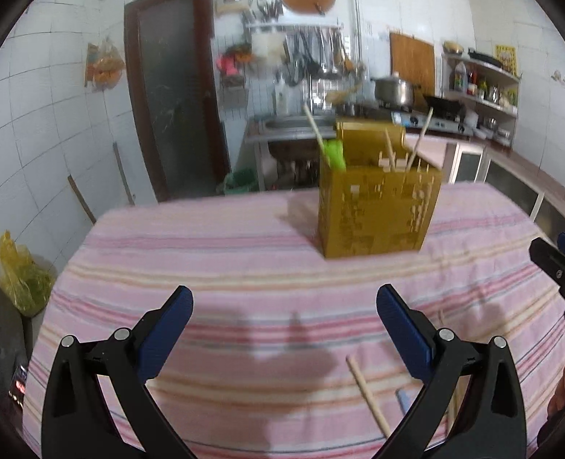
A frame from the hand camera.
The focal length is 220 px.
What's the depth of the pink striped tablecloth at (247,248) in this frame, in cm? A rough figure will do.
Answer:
32 cm.
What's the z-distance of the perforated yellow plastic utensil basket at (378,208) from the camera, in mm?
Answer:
252 mm.
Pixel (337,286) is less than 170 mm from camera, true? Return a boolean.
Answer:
False
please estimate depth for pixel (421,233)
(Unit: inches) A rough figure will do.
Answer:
11 in.
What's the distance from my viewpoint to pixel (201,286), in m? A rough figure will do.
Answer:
0.26 m.
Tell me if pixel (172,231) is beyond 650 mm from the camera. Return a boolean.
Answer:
False
